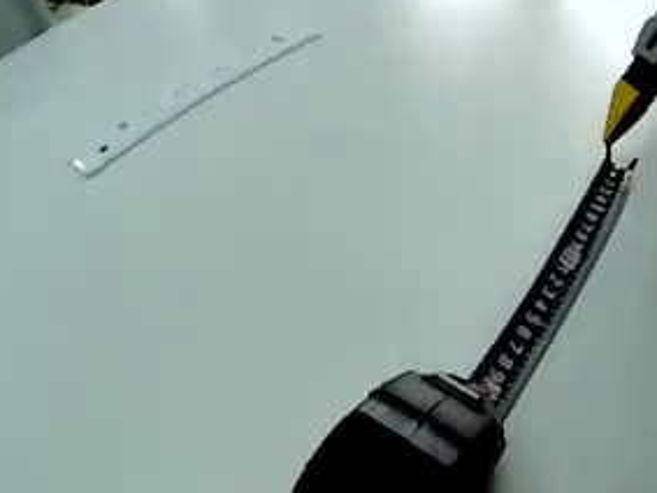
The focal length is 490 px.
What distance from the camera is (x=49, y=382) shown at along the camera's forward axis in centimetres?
25.1

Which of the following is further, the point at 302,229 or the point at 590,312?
the point at 302,229

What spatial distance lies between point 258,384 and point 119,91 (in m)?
0.40

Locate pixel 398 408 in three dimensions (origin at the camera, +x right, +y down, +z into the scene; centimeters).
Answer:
(2.0, 4.8, 14.1)

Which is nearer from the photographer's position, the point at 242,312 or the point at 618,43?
the point at 242,312

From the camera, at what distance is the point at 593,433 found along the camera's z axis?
189 mm

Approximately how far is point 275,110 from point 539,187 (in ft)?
0.74

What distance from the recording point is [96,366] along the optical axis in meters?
0.26

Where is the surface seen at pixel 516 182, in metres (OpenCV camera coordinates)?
(0.124, -0.044, 0.310)

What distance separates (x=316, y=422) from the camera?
218mm

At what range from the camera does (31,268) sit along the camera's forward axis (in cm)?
32.0

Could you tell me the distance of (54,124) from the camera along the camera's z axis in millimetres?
474

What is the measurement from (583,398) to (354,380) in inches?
4.38

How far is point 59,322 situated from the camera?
28.2cm

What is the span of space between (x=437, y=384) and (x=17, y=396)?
250 millimetres

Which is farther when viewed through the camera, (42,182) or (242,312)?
(42,182)

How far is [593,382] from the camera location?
0.21 meters

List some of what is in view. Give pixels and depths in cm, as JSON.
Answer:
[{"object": "case", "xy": [400, 489], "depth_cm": 12.5}]
